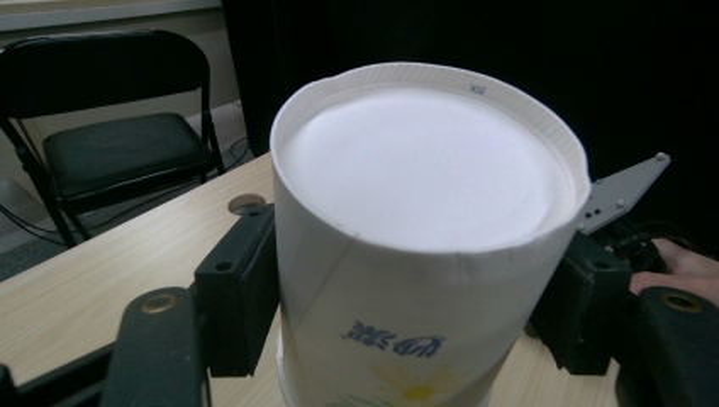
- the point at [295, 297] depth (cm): 7.1
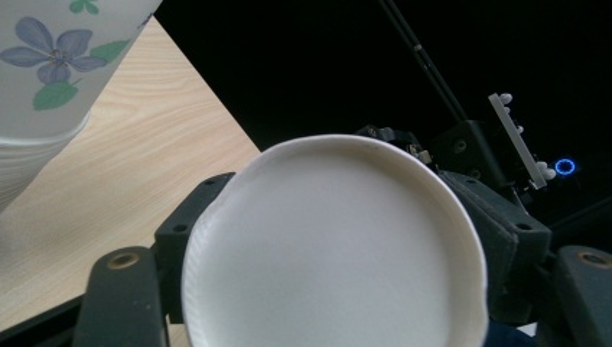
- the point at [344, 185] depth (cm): 6.8
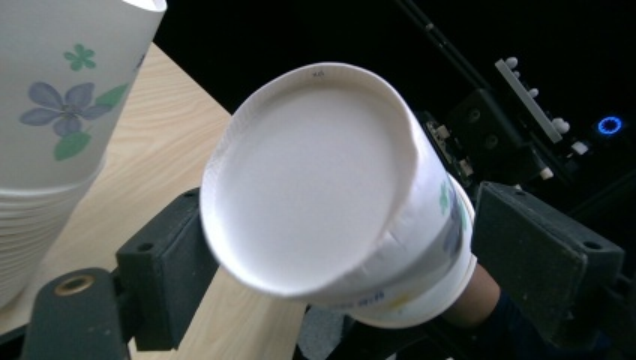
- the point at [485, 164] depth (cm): 19.1
